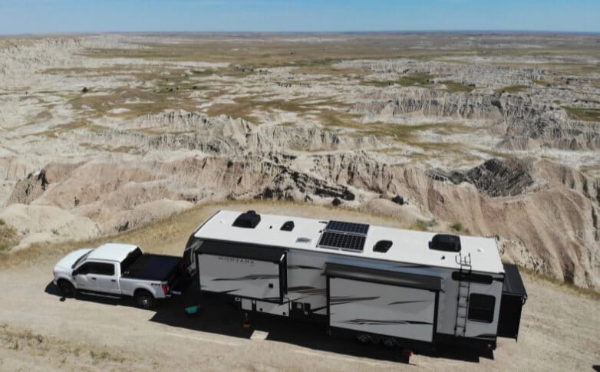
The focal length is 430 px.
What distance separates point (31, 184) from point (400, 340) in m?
40.5

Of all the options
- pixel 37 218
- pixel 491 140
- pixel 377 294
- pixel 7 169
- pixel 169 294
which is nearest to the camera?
pixel 377 294

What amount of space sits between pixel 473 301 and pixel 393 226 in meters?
13.0

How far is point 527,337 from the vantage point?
15.0 m

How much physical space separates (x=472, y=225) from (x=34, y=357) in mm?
28777

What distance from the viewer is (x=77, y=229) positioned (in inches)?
1137

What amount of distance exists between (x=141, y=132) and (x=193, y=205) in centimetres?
3819

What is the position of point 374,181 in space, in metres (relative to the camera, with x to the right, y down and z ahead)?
(6.69, -0.42, 39.16)

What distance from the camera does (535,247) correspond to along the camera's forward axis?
97.3 feet

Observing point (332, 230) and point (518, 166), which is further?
point (518, 166)

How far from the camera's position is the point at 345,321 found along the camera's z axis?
13516mm

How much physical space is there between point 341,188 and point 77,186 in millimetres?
23600

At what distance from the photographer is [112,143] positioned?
56656 millimetres

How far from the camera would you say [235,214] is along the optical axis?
54.1ft

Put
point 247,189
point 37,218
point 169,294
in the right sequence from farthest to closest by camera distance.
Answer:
point 247,189 > point 37,218 > point 169,294

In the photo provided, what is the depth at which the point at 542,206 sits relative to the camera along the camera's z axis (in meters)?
32.6

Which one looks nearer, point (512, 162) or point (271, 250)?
point (271, 250)

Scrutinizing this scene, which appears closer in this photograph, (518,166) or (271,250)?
(271,250)

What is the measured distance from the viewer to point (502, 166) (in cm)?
4084

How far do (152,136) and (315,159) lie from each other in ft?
82.0

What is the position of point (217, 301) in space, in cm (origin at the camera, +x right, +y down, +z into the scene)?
(-287, 400, 1505)

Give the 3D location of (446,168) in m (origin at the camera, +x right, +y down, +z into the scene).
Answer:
(17.72, -2.13, 52.25)

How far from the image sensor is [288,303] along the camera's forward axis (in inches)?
567
